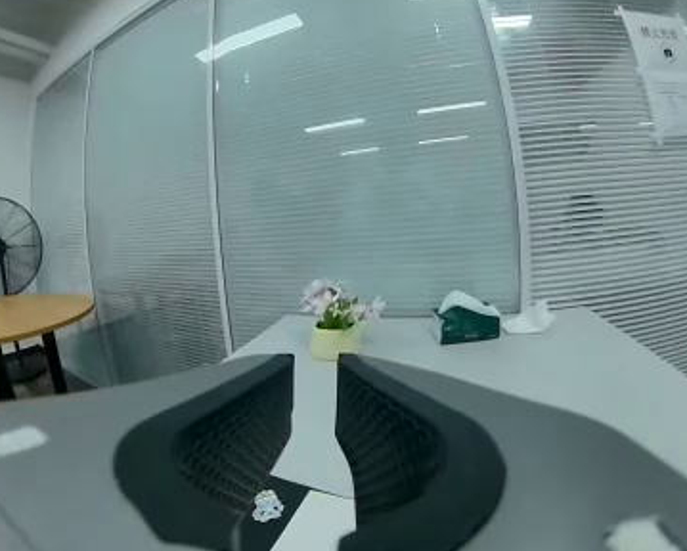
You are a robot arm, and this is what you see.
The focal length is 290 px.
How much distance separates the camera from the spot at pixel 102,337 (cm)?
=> The spot at pixel 102,337 appears at a camera distance of 148.5cm.
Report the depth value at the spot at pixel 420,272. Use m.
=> In this image, the depth of the spot at pixel 420,272 is roughly 0.883m.
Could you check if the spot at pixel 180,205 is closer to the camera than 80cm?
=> No.
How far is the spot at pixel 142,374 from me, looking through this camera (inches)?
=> From the viewpoint of this photo, the spot at pixel 142,374 is 55.7in away.
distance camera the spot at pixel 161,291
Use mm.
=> Seen from the camera, the spot at pixel 161,291 lies at a depth of 1207mm.
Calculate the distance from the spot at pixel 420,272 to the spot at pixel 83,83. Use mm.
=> From the spot at pixel 420,272 to the spot at pixel 83,83 it is 2212mm.
